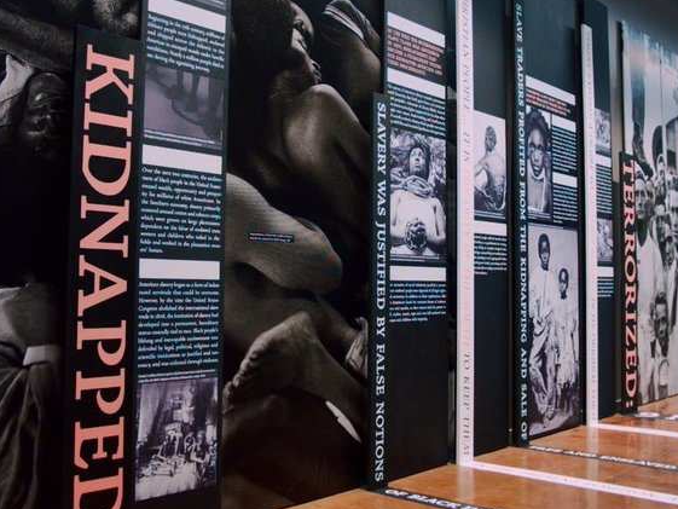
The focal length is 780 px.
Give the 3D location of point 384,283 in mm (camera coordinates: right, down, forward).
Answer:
(253, 159, 4288)

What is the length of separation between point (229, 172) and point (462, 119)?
6.69 feet

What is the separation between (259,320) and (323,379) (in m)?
0.56

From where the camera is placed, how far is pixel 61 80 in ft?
9.72

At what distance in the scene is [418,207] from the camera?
4623 mm

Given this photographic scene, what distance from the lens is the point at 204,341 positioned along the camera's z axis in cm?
335

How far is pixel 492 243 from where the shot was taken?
5306 millimetres

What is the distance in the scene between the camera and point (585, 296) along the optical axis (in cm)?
639

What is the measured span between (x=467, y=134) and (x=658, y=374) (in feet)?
13.3

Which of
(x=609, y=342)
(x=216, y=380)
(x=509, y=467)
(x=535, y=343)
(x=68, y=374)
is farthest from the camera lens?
(x=609, y=342)

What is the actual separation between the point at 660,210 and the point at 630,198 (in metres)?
1.05

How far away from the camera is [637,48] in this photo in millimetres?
7699

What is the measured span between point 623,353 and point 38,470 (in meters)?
5.44

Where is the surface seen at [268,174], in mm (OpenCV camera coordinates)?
(-338, -385, 3746)

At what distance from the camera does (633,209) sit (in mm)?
7028

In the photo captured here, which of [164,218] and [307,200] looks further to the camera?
[307,200]

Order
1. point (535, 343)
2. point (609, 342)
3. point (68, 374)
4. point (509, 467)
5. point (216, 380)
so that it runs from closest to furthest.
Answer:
point (68, 374), point (216, 380), point (509, 467), point (535, 343), point (609, 342)

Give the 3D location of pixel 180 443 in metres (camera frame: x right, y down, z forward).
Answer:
(-0.66, 0.78, 3.26)

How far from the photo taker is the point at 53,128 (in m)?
2.92

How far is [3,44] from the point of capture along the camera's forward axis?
278cm

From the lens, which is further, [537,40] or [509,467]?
[537,40]

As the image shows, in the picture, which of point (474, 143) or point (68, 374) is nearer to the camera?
point (68, 374)

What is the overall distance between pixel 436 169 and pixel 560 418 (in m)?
2.43
